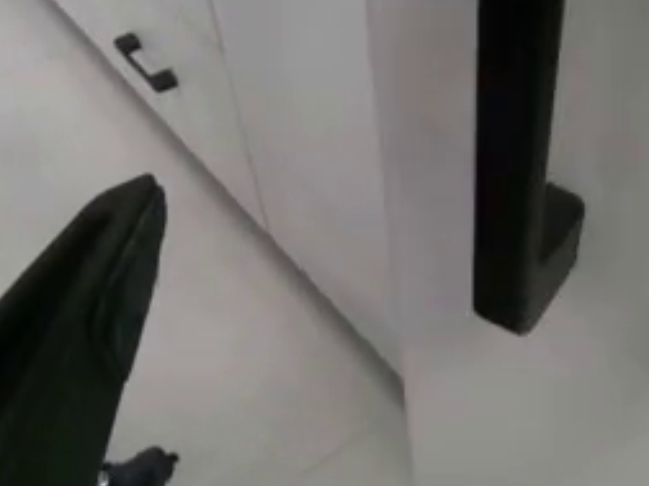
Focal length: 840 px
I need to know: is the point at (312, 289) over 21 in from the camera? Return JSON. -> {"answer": true}
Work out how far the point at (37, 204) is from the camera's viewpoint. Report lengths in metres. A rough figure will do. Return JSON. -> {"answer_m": 1.02}
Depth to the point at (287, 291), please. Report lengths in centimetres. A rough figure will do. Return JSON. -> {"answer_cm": 87}
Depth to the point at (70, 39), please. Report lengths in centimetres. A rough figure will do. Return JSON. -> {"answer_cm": 119}
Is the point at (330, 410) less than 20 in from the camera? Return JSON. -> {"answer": false}
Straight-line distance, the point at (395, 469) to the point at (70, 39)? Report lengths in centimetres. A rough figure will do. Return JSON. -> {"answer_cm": 77}
